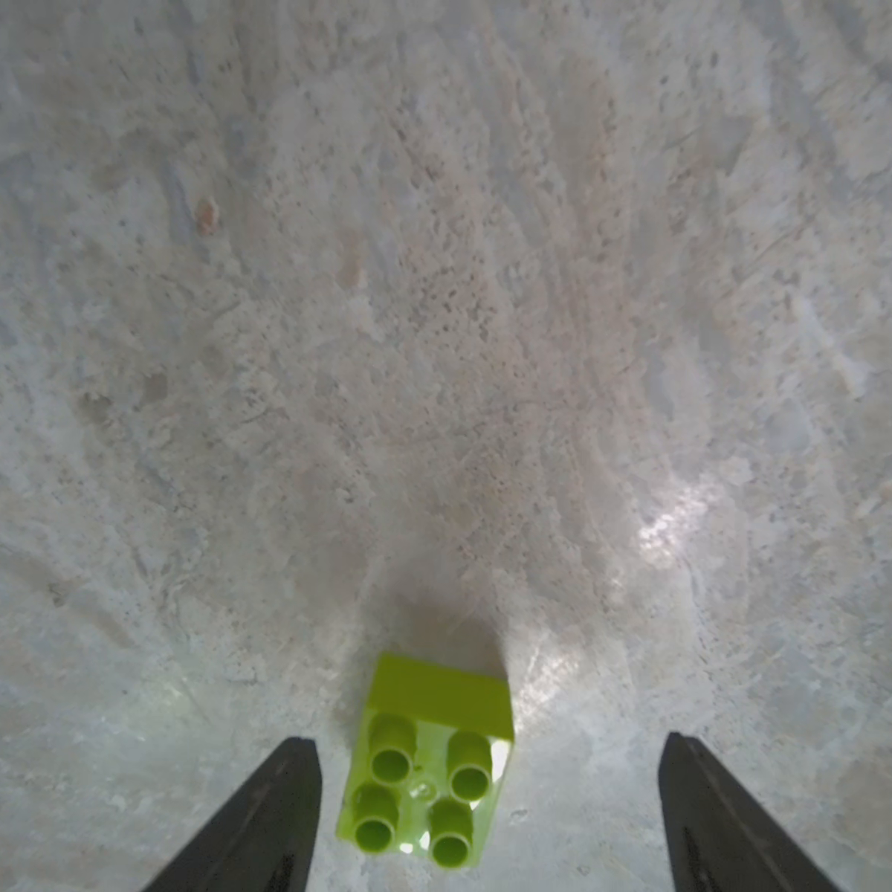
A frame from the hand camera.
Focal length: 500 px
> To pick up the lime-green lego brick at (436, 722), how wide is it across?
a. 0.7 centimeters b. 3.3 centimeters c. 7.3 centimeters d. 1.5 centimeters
b
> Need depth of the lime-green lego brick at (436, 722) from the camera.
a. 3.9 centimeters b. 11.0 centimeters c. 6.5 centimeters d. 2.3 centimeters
b
